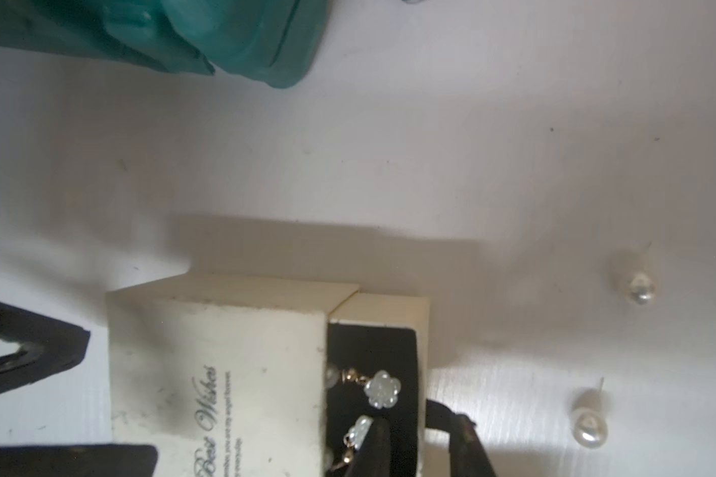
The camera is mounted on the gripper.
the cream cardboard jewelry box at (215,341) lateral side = Left.
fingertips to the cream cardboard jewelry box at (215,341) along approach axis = 2.3 centimetres.
